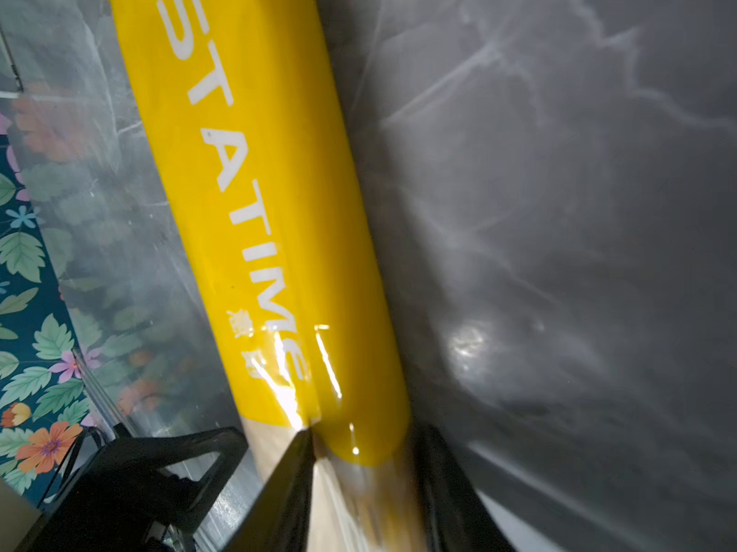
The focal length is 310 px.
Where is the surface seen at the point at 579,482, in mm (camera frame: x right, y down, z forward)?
(49, 45, 73)

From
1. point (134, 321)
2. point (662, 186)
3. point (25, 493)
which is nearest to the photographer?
point (662, 186)

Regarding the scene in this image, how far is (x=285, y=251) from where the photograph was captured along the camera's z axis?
0.077m

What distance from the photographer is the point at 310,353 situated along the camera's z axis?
8.2cm

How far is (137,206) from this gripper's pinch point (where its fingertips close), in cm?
19.1

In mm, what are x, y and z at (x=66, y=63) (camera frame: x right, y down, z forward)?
(-195, -129, 194)

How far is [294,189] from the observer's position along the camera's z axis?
7.2cm

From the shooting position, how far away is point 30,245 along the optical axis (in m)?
0.481

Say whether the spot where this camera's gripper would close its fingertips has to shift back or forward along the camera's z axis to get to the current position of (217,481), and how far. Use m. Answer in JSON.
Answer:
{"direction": "forward", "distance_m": 0.073}

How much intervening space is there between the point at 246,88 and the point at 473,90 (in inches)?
1.97

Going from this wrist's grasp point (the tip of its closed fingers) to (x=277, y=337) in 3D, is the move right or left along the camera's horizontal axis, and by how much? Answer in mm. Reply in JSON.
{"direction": "left", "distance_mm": 24}

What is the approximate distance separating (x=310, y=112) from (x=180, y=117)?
4.3cm

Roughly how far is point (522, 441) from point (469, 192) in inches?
2.34

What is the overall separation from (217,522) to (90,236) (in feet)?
0.867

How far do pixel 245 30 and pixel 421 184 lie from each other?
0.051m

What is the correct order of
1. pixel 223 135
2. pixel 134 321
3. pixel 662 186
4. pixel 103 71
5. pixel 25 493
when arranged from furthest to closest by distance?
1. pixel 25 493
2. pixel 134 321
3. pixel 103 71
4. pixel 223 135
5. pixel 662 186

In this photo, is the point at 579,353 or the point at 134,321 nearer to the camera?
the point at 579,353

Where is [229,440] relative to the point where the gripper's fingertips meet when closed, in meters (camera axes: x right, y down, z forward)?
(-0.069, 0.031, 0.064)

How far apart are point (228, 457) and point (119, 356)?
0.262 meters

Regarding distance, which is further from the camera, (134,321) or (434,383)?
(134,321)

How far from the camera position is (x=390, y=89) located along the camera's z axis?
2.85 inches

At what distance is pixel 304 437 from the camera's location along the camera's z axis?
3.37 inches

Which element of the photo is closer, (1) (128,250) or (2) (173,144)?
(2) (173,144)

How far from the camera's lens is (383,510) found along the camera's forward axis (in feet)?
0.284

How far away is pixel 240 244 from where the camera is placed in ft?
0.281

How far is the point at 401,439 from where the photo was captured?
0.087 m

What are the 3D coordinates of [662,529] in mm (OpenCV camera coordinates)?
(60, 49, 66)
